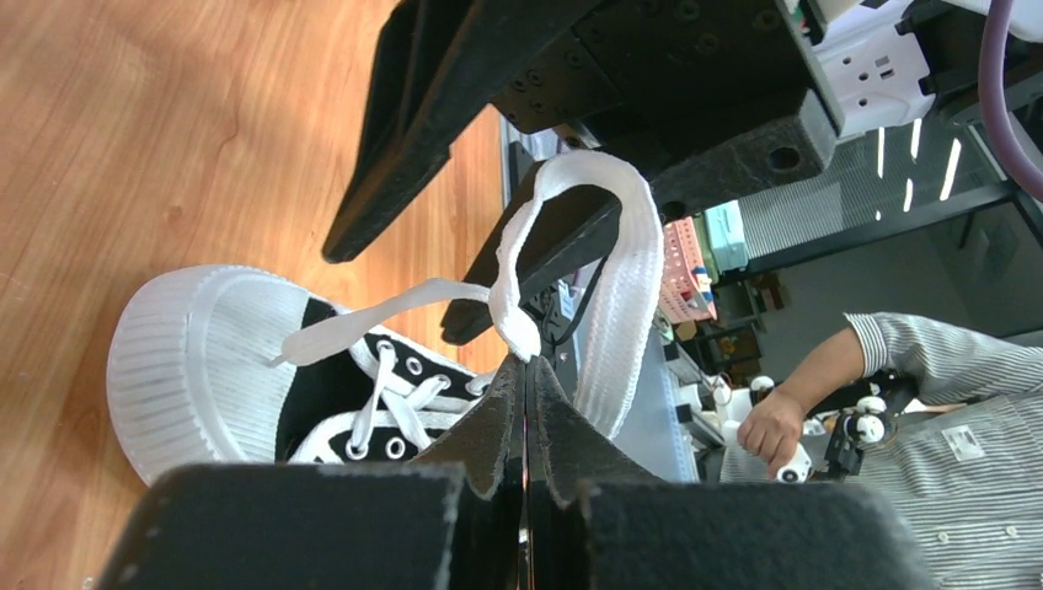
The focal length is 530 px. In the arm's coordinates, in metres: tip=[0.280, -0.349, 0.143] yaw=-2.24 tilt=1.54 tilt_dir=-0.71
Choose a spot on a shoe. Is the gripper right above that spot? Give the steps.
Shoe: at (262, 375)
Where the gripper would land: (305, 430)
Error right in the image ≈ -0.022 m
Error up in the image ≈ 0.012 m
Image right, in the arm's axes = (cos(yaw), sin(yaw)) = (cos(-2.24), sin(-2.24)) = (-0.620, -0.784)
Image up, in the arm's axes = (-sin(yaw), cos(yaw)) = (0.784, -0.620)
Move = error right · image right + error up · image up = -0.022 · (-0.620, -0.784) + 0.012 · (0.784, -0.620) = (0.023, 0.010) m
New position = tip + move = (0.280, -0.349) + (0.023, 0.010) = (0.303, -0.339) m
Distance to move = √(0.023² + 0.010²) = 0.025 m
Lined up (within 0.02 m)? 0.025 ≥ 0.02, so no
